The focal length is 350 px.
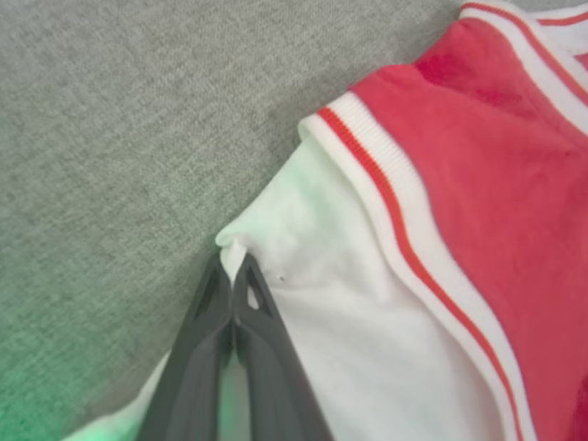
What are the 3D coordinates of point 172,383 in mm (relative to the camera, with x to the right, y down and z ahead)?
(-21, 28, 60)

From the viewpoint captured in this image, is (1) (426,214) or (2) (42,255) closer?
(2) (42,255)

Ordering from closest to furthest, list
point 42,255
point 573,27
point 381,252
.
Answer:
1. point 42,255
2. point 381,252
3. point 573,27

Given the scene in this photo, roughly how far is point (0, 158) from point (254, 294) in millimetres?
77

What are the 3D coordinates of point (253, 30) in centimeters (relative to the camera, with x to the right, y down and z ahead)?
(-1.3, -6.4, 11.5)

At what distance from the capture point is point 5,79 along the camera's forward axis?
8.4 centimetres

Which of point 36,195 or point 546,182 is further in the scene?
point 546,182

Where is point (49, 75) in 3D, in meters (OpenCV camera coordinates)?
(-0.069, -0.042, 0.088)

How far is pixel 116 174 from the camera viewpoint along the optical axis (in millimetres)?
94

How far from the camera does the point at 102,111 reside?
0.094 m

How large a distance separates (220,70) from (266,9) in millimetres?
29

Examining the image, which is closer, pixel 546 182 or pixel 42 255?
pixel 42 255

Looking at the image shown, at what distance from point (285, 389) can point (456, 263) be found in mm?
73

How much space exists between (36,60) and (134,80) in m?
0.028

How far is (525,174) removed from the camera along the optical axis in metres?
0.131

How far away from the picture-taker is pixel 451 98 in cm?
12.6

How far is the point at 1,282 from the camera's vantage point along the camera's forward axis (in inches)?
3.16

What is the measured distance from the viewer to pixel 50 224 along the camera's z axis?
0.086 metres

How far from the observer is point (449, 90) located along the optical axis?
12.6 cm

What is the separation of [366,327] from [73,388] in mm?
81

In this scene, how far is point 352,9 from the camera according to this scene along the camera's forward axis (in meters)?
0.132

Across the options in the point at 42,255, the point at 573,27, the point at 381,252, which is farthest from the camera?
the point at 573,27

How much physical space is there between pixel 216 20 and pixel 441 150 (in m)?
0.084
